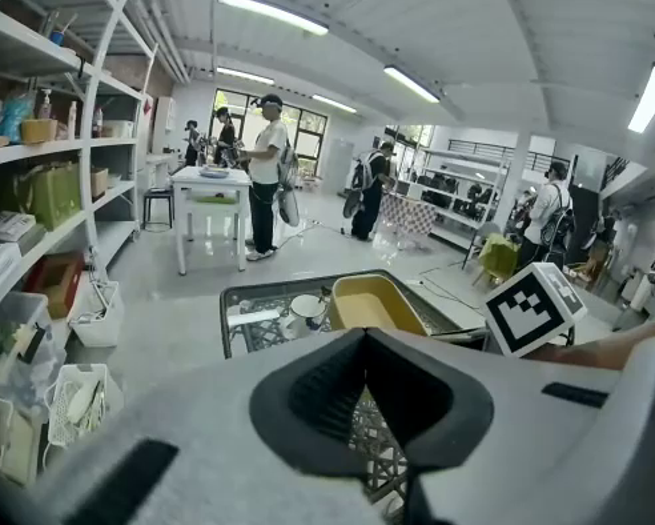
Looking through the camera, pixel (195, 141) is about 3.65 meters away.
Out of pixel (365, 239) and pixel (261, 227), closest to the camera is pixel (261, 227).
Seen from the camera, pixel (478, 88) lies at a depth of 1.92 meters.
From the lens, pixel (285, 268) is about 2.05 meters away.
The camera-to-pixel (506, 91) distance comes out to 1.60 meters.
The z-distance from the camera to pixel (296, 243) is 2.58 meters.
